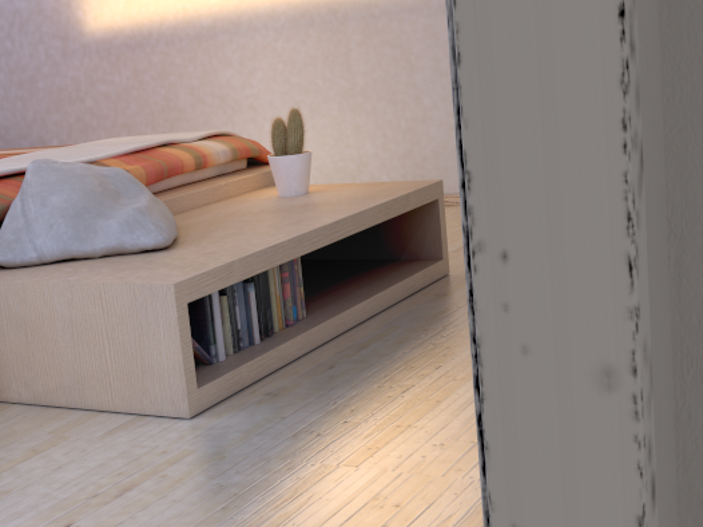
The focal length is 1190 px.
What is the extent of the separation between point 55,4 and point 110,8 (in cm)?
36

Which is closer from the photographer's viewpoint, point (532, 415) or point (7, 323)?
point (532, 415)

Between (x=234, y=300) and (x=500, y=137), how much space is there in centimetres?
240

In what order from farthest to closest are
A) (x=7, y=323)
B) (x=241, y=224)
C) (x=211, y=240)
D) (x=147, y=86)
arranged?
(x=147, y=86) > (x=241, y=224) > (x=211, y=240) > (x=7, y=323)

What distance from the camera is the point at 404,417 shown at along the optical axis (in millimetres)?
2465

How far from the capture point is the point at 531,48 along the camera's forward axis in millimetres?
489

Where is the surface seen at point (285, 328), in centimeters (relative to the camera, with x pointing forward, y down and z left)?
(309, 17, 17)

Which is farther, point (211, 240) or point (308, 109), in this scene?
point (308, 109)

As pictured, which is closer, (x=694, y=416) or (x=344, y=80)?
(x=694, y=416)

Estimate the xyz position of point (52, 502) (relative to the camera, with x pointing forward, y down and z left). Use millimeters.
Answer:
(2137, 441, 550)

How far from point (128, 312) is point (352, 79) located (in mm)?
3033

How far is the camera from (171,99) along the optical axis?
19.3 feet

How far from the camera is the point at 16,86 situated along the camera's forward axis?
6.32m

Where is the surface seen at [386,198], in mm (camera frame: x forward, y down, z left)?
(3503, -189, -100)

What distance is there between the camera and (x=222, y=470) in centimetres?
224

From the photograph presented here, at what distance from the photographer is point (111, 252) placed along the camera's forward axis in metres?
2.93

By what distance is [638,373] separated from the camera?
50 centimetres

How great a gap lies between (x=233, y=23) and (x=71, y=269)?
3061 millimetres

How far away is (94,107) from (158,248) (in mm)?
3376

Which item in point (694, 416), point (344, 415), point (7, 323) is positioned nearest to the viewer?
point (694, 416)

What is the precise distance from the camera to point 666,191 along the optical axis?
0.65 meters

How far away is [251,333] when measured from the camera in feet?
9.63

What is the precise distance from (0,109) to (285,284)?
153 inches
